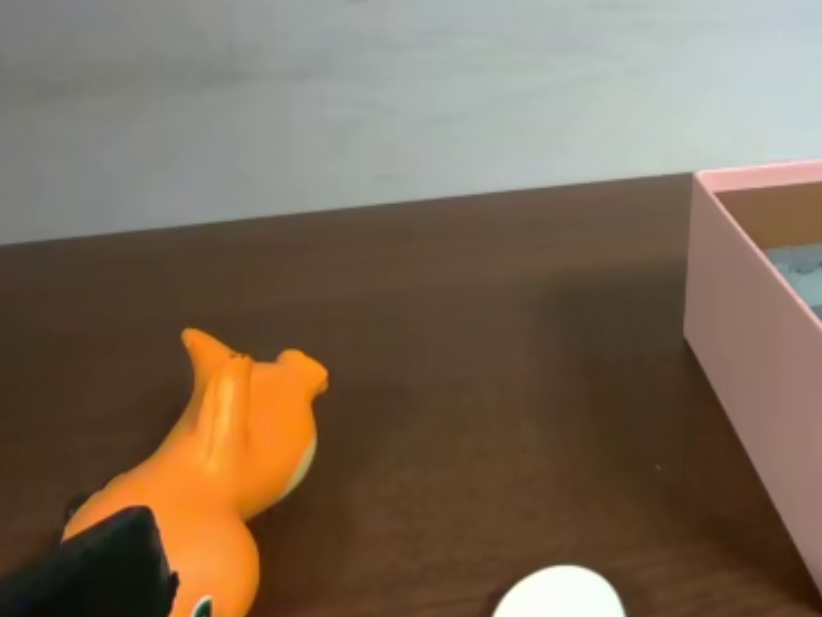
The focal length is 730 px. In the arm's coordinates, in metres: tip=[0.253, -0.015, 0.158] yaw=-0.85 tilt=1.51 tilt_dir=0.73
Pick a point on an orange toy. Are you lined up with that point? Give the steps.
Orange toy: pixel (228, 463)
Spot straight below the gripper: below the image
Gap right in the image: about -0.120 m
Gap up in the image: about 0.142 m
Image right, in the arm's axes = (cos(yaw), sin(yaw)) = (cos(-0.85), sin(-0.85)) = (0.660, -0.751)
Image up, in the arm's axes = (-sin(yaw), cos(yaw)) = (0.751, 0.660)
Move = gap right * image right + gap up * image up = -0.120 * (0.660, -0.751) + 0.142 * (0.751, 0.660) = (0.027, 0.184) m
Target = tip + move = (0.253, -0.015) + (0.027, 0.184) = (0.280, 0.169) m
Length of the move = sqrt(0.027^2 + 0.184^2) = 0.186 m
Lined up (within 0.02 m)? 0.186 >= 0.02, so no
